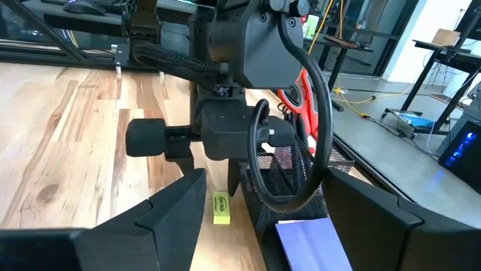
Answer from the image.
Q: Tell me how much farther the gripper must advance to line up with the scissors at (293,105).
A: 19.8 cm
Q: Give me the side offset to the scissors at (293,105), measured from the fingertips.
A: Right by 4.8 cm
